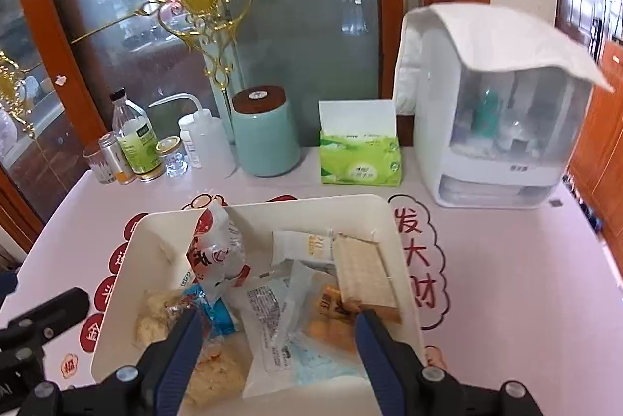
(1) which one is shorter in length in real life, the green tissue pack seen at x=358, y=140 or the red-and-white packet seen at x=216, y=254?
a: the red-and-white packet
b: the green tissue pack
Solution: a
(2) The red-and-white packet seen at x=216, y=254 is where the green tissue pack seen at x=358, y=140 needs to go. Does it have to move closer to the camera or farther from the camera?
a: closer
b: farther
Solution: a
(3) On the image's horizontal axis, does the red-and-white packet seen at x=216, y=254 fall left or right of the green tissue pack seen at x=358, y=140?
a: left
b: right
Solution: a
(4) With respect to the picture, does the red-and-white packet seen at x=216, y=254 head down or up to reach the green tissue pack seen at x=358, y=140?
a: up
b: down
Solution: a
